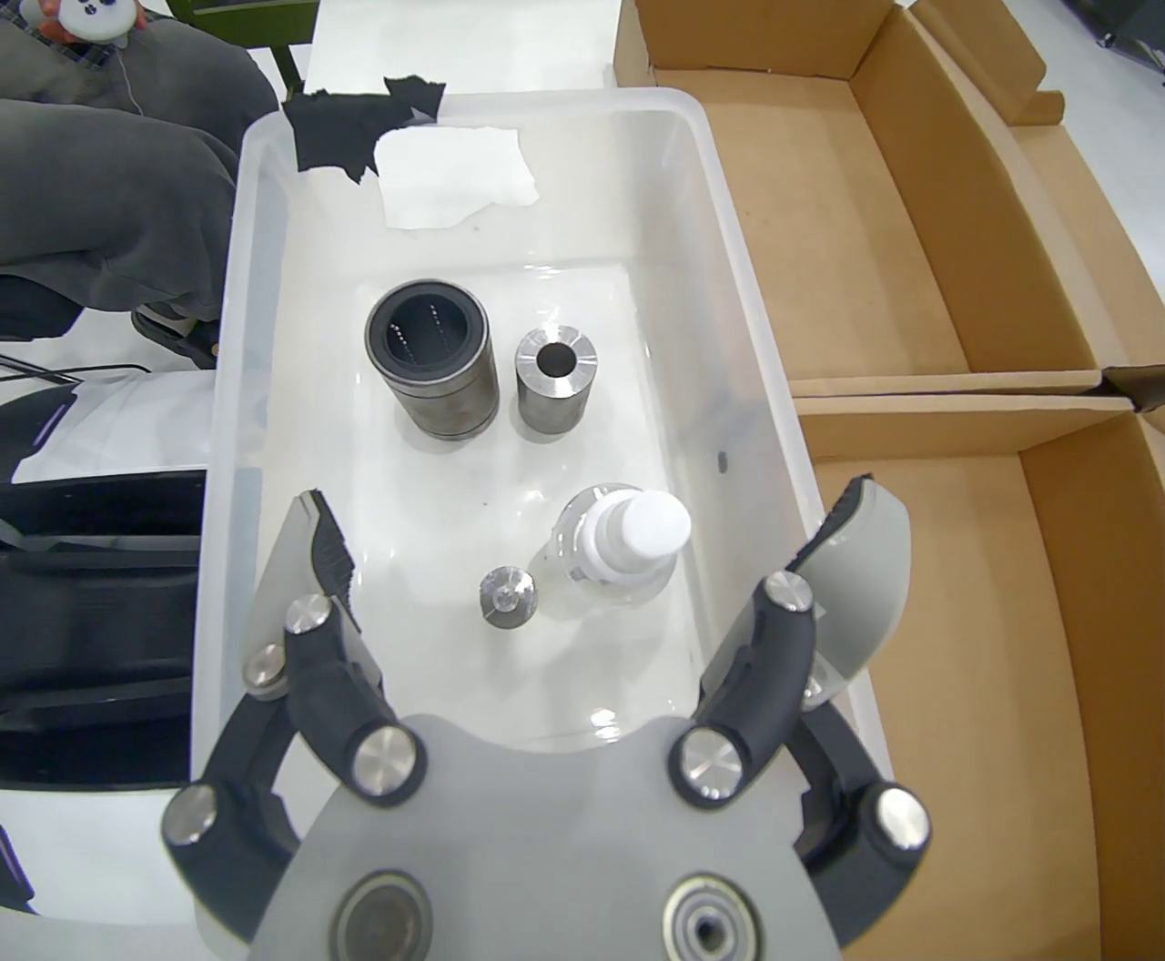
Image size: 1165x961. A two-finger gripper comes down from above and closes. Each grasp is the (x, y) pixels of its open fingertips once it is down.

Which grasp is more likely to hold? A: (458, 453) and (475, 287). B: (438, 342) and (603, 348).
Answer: A

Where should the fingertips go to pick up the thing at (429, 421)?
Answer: [[370, 396], [512, 337]]

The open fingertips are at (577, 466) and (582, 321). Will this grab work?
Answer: Yes

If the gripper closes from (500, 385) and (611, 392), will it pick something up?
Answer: No

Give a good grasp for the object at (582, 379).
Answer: [[559, 464], [579, 324]]

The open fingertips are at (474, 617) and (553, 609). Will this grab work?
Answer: Yes

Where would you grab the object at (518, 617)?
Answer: [[472, 588], [551, 607]]

